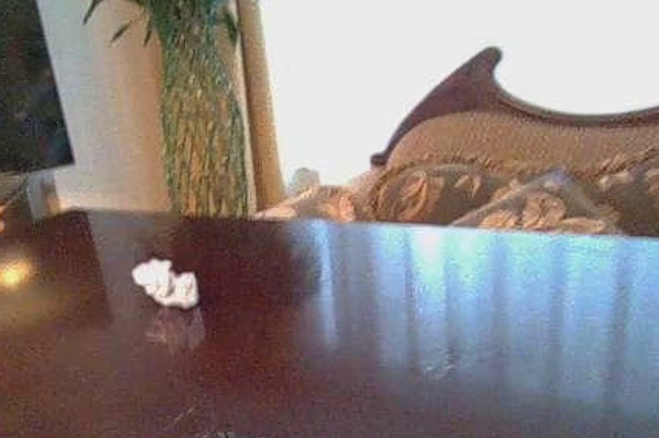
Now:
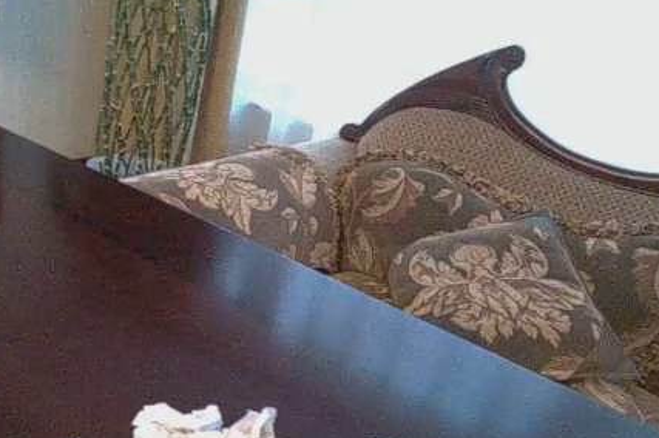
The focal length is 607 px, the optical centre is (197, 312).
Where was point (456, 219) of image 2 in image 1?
[478, 198]
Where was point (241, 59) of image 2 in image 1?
[278, 132]
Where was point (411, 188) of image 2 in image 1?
[433, 184]
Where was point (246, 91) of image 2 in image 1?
[294, 160]
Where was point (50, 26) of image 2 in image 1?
[115, 156]
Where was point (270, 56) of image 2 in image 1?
[302, 122]
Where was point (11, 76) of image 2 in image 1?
[94, 204]
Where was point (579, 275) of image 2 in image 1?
[599, 208]
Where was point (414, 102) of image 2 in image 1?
[422, 117]
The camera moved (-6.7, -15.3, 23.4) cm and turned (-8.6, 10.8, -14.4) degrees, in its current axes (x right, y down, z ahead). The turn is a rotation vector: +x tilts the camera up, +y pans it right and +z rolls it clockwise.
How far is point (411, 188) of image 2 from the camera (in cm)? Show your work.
Match in image 1: (433, 184)
Lens distortion: small
Corrected for the turn = (433, 184) rotated by (8.6, -10.8, 14.4) degrees = (350, 145)
Shift in x = 350 - 411 = -61 px
Pixels from centre = 350 - 197 = 153 px
Depth = (focal length * move right - pixels from centre * move ahead) / shift = (607 * (-6.7) - 153 * 23.4) / (-61) = (-4066.9 - 3580.2) / (-61) = -7647.1 / (-61) = 125.4 cm
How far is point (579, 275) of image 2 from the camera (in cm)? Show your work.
Match in image 1: (599, 208)
Lens distortion: small
Corrected for the turn = (599, 208) rotated by (8.6, -10.8, 14.4) degrees = (482, 211)
Shift in x = 482 - 579 = -97 px
Pixels from centre = 482 - 197 = 285 px
Depth = (focal length * move right - pixels from centre * move ahead) / shift = (607 * (-6.7) - 285 * 23.4) / (-97) = (-4066.9 - 6669) / (-97) = -10735.9 / (-97) = 110.7 cm
